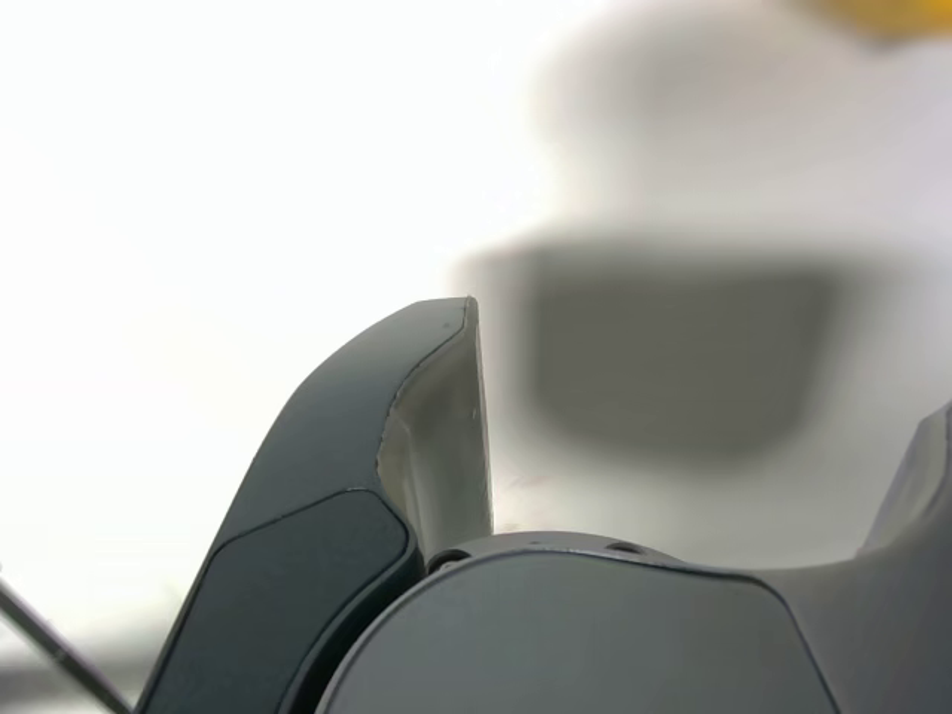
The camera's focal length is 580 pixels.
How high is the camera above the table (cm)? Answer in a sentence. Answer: The lens's height over the table is 17.6 cm.
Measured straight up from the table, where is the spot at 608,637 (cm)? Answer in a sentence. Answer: The spot at 608,637 is 14.3 cm above the table.
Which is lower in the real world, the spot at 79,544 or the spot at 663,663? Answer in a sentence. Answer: The one that's lower is the spot at 79,544.
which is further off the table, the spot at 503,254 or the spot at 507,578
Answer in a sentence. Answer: Of the spot at 503,254 and the spot at 507,578, the spot at 507,578 is higher.
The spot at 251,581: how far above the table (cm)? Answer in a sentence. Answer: The spot at 251,581 is 13.5 cm above the table.
